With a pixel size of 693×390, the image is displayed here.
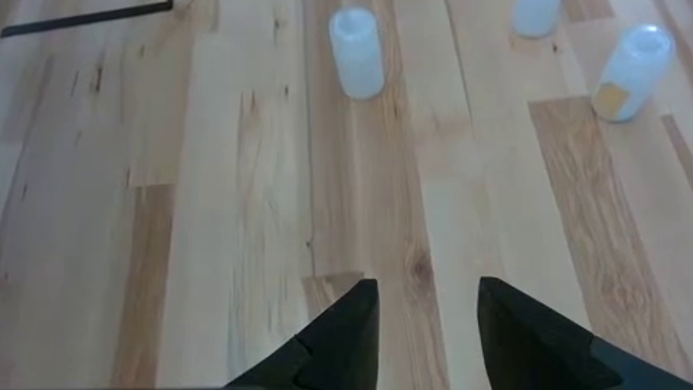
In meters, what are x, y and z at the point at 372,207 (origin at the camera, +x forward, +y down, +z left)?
(0.316, 0.009, -0.018)

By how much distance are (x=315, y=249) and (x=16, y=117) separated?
0.287 meters

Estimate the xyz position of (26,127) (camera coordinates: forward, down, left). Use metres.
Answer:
(0.398, -0.054, 0.259)

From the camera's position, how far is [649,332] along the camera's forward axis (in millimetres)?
250

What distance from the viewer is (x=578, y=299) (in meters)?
0.265

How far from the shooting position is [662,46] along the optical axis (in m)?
0.270

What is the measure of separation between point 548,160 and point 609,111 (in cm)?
5.5

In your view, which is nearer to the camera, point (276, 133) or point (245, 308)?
point (245, 308)

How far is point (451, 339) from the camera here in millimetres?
266

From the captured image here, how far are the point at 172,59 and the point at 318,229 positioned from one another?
0.214 meters

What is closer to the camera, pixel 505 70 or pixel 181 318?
pixel 181 318

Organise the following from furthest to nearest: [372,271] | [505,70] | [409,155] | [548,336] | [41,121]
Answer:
[41,121], [505,70], [409,155], [372,271], [548,336]

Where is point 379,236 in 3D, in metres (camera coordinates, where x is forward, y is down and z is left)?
(0.305, 0.028, -0.022)

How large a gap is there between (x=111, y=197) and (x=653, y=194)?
0.381m

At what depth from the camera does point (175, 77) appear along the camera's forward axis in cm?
40.2

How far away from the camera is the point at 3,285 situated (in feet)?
1.082

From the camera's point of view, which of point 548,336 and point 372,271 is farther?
point 372,271

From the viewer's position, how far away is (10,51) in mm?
445

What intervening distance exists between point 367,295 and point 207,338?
0.739ft

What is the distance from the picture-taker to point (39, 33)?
1.484 feet

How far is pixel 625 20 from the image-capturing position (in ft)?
1.189

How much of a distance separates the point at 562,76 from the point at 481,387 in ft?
0.787

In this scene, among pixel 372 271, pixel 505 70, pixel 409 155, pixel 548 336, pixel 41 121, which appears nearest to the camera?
pixel 548 336
